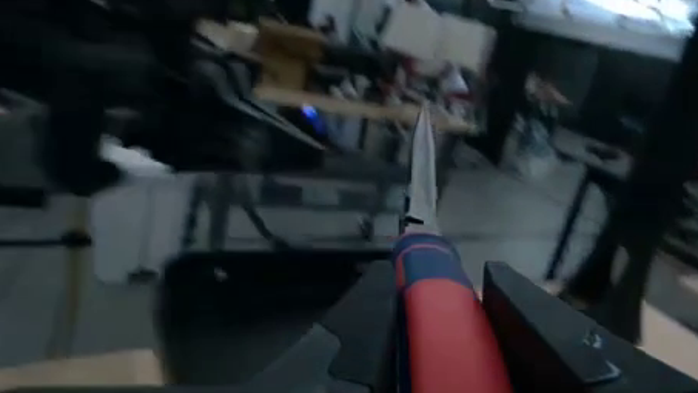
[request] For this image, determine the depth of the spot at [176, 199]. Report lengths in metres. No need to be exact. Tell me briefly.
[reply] Estimated at 2.3 metres.
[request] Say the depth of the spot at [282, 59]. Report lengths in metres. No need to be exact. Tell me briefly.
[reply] Maybe 2.1 metres.
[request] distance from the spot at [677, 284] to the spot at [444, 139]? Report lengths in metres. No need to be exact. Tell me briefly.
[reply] Around 1.3 metres.
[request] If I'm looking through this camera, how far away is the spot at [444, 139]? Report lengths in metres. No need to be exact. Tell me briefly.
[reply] Roughly 2.7 metres.
